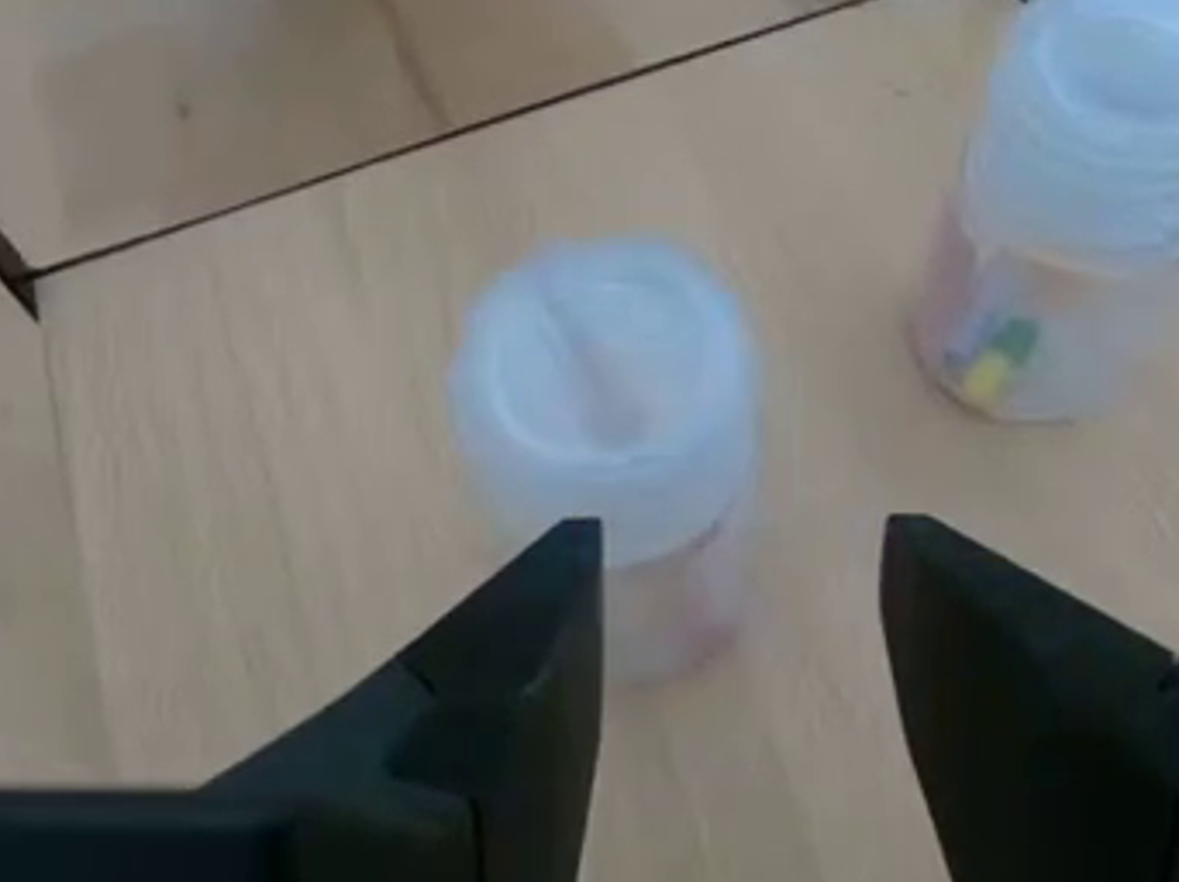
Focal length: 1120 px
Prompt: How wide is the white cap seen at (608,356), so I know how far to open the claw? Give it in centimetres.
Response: 3.2 cm

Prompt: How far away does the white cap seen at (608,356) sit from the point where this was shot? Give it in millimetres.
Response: 120 mm

